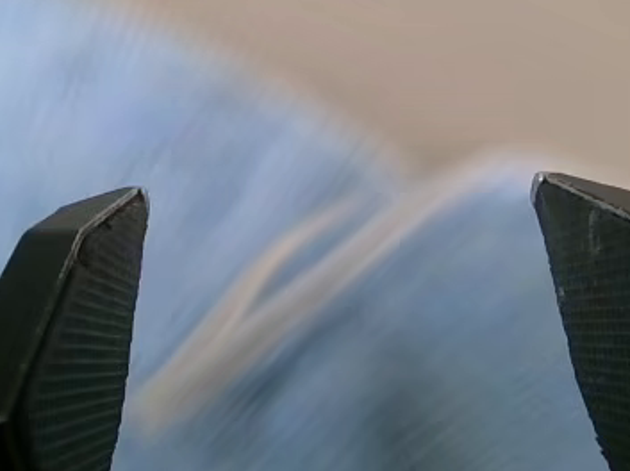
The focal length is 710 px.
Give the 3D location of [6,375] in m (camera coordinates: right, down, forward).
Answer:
(-0.027, 0.012, 0.062)

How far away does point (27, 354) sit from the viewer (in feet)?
0.21

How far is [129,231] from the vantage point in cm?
9.7

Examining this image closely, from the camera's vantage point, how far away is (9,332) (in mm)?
65

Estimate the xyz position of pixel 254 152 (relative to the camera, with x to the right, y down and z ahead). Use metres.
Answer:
(-0.019, -0.027, 0.224)

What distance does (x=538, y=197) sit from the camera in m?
0.11

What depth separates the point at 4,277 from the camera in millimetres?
70

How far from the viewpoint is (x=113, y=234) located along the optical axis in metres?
0.09

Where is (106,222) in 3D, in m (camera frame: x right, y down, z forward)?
(-0.026, -0.002, 0.085)

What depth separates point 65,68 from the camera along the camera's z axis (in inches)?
9.97

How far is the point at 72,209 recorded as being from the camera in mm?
88

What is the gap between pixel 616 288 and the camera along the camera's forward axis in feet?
0.28
